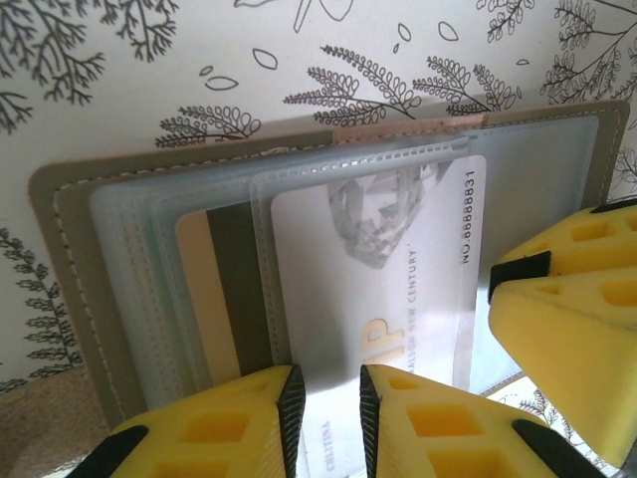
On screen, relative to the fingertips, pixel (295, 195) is higher.
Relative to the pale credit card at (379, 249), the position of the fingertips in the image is lower.
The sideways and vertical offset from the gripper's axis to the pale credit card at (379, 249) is 12 millimeters to the right and 30 millimeters up.
